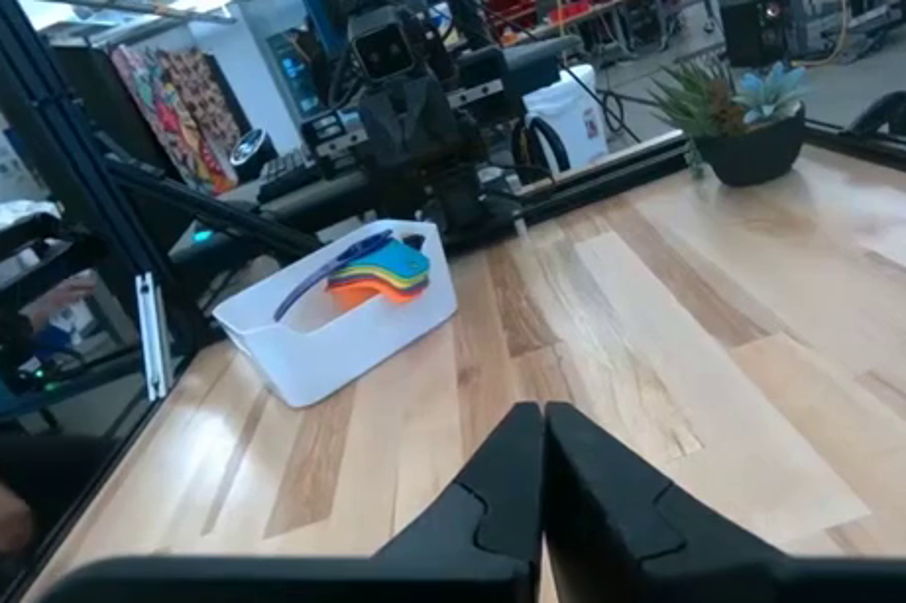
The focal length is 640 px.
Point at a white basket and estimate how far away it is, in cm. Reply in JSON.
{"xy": [313, 350], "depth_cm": 52.0}
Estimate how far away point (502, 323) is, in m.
0.545
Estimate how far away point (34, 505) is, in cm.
52.5
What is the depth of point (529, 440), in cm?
8.8
